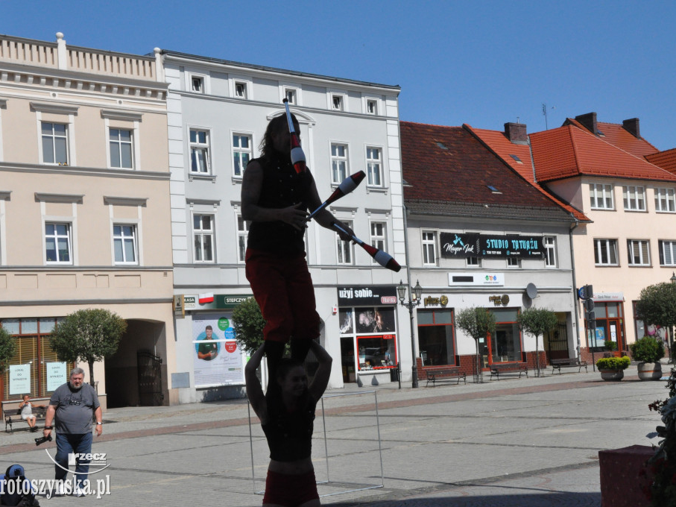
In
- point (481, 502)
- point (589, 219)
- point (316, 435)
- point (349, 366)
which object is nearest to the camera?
point (481, 502)

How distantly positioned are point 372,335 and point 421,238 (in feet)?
16.4

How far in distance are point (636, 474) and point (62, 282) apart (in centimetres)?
2583

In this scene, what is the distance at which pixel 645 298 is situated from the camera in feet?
150

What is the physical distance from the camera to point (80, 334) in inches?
1051

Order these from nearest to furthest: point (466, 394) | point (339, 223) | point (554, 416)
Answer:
point (339, 223)
point (554, 416)
point (466, 394)

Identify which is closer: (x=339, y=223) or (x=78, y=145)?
(x=339, y=223)

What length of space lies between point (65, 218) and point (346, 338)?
12.6m

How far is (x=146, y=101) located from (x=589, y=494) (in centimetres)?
2642

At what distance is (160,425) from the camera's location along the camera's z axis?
2455cm

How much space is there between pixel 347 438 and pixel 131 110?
18.6 metres

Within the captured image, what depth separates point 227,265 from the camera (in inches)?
1356

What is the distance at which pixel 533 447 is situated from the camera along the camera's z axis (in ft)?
45.4

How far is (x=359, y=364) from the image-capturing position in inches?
1500

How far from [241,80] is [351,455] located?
24045 mm

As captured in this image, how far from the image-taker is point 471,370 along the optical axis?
41516 mm

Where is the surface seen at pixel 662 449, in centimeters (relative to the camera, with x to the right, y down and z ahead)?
(180, 109, 530)

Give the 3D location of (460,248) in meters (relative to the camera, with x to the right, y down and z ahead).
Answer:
(5.38, -0.21, 41.82)

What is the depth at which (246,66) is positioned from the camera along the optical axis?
35896 millimetres

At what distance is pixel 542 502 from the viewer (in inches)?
345

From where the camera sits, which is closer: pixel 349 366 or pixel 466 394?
pixel 466 394

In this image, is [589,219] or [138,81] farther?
[589,219]

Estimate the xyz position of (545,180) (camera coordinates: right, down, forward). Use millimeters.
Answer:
(10715, -3783, 49299)
